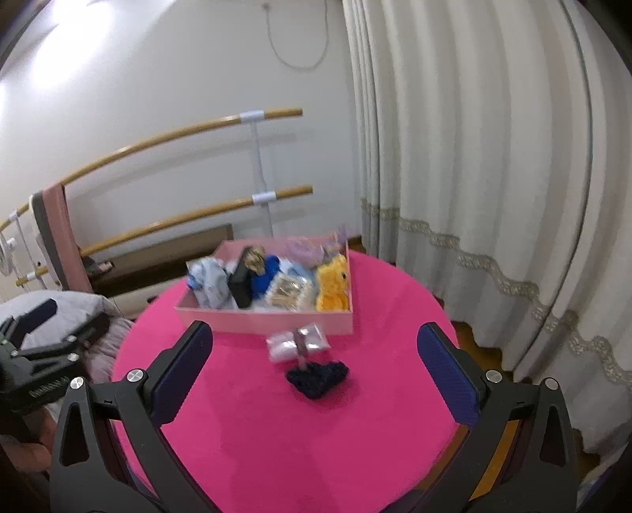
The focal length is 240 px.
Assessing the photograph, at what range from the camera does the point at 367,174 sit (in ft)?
4.43

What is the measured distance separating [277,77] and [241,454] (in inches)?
63.92

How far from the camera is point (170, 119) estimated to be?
105.1cm

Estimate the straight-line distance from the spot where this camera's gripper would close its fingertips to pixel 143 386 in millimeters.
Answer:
93

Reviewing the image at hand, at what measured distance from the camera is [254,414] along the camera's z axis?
20.7 centimetres

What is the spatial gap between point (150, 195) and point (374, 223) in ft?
4.48

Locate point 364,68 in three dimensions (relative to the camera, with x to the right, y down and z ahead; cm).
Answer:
(28.4, -103.9, 104.8)

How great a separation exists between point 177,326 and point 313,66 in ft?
5.22

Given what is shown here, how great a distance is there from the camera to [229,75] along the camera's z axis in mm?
1068

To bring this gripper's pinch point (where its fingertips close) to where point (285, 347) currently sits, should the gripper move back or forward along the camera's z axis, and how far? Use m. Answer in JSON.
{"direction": "forward", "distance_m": 0.135}

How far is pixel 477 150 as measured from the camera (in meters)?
0.67

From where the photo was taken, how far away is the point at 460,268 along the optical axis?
872 mm

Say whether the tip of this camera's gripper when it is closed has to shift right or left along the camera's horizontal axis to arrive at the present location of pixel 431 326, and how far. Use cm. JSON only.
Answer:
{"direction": "right", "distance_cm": 5.2}

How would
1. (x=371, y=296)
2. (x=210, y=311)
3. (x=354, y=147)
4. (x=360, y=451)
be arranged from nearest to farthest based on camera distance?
(x=360, y=451), (x=210, y=311), (x=371, y=296), (x=354, y=147)

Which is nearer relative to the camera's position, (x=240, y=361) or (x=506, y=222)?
(x=240, y=361)

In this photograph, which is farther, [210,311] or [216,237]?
[216,237]

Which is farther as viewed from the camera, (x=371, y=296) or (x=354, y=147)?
(x=354, y=147)

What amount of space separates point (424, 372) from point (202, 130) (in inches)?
47.20

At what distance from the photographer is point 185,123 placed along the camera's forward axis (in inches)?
43.37

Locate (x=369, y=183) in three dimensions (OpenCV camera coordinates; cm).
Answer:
(32.3, -41.3, 136.3)

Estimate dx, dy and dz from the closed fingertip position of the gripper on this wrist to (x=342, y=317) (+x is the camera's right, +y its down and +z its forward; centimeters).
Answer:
(3.3, 3.9, 15.2)

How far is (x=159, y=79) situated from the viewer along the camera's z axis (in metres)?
0.90

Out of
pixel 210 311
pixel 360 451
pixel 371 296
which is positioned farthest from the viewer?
pixel 371 296

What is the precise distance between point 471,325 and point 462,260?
34.7 centimetres

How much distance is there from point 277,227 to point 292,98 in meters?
0.86

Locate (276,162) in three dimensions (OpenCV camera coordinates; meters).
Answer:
(-0.231, -0.563, 1.419)

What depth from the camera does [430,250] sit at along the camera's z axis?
1079 millimetres
